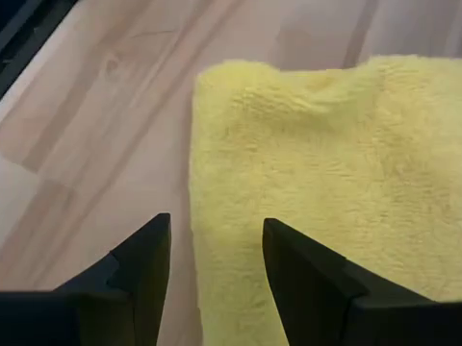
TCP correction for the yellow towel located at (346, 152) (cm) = right: 5.7; up: 1.8
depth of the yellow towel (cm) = 13.2
